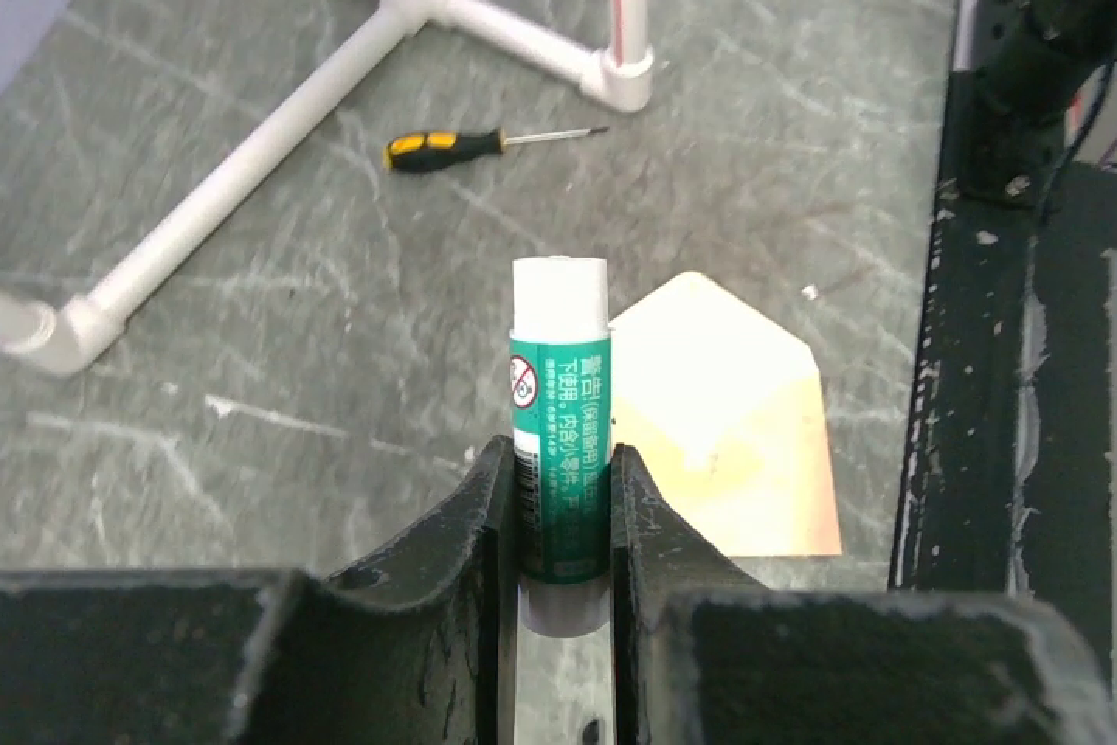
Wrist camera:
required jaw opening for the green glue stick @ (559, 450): 0.7in
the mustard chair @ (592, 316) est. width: not in the image
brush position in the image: can't see any brush
